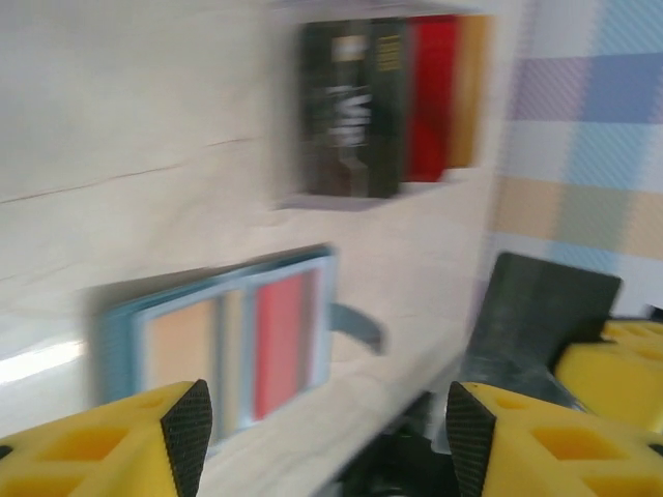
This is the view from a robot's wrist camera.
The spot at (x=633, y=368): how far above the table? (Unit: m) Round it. 0.17 m
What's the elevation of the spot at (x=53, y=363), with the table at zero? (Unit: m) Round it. 0.00 m
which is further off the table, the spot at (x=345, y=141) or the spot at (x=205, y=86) The spot at (x=345, y=141)
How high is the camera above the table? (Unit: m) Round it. 0.16 m
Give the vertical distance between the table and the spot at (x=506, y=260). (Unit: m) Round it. 0.13 m
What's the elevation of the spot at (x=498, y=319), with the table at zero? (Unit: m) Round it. 0.13 m
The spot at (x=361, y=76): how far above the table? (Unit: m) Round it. 0.04 m
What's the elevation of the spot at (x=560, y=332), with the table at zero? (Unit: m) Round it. 0.15 m
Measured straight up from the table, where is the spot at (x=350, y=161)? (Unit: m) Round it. 0.03 m
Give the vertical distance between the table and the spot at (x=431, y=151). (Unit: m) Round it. 0.06 m
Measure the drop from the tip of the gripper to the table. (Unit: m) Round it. 0.11 m
